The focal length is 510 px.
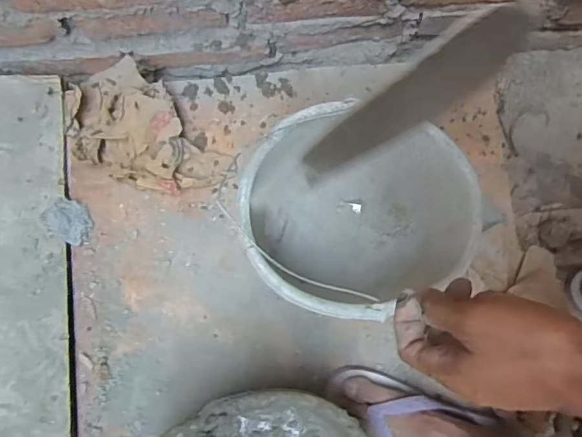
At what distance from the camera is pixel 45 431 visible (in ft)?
2.00

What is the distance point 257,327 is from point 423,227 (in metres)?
0.25

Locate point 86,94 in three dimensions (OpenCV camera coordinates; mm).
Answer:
(-277, -168, 694)

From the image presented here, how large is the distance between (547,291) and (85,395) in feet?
1.99

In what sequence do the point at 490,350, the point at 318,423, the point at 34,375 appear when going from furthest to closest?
1. the point at 34,375
2. the point at 318,423
3. the point at 490,350

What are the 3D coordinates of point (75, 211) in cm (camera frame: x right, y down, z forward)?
(-28.3, -1.0, 67.1)

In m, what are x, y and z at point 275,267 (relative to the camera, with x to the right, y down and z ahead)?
(-0.015, 0.048, 0.502)

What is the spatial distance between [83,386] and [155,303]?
0.435 ft

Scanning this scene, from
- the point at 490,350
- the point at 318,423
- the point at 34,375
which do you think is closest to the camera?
the point at 490,350

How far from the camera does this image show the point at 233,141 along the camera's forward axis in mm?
703

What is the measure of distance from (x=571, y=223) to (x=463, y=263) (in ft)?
1.12

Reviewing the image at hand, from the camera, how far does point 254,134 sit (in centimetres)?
70.7

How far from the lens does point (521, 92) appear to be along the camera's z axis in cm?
88.3

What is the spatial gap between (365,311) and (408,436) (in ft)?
0.66

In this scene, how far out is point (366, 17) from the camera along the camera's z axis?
73.4 centimetres

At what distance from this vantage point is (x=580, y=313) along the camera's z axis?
805 millimetres

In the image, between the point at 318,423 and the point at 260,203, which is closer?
the point at 318,423

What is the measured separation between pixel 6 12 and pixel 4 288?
1.156ft

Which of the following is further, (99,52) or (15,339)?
(99,52)

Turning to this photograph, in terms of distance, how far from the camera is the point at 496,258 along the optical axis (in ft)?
2.26

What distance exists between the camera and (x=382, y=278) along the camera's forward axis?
630mm

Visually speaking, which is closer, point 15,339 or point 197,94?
point 15,339

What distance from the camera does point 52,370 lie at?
624 millimetres
